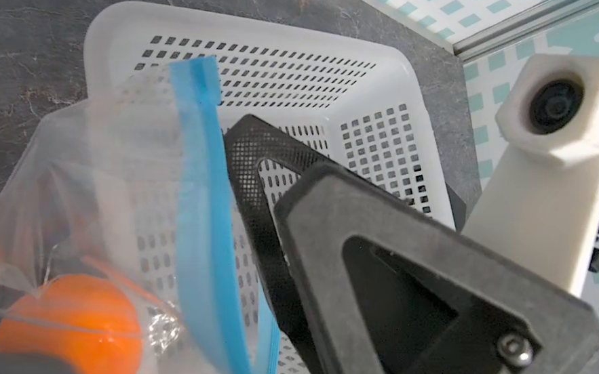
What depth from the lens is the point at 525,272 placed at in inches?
4.21

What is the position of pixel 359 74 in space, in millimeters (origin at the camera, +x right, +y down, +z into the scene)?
(64, -115, 496)

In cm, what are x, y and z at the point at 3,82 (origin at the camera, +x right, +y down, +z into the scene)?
(-20.5, -6.7, 30.1)

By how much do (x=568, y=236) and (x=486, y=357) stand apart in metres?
0.056

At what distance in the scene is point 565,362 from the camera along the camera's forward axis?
0.353ft

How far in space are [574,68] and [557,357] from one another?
93mm

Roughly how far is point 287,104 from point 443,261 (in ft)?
1.270

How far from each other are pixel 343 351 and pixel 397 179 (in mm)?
422

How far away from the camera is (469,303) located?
11.7 centimetres

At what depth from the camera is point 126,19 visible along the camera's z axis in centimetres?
25.9

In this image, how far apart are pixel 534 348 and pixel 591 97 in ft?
0.267

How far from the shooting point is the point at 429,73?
2.463ft

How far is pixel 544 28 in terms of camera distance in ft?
2.580

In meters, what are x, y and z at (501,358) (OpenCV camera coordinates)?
(0.046, 0.036, 0.108)

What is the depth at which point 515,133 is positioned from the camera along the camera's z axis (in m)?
0.165

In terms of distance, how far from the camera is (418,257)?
0.100m

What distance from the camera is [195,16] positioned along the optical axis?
29.5 centimetres
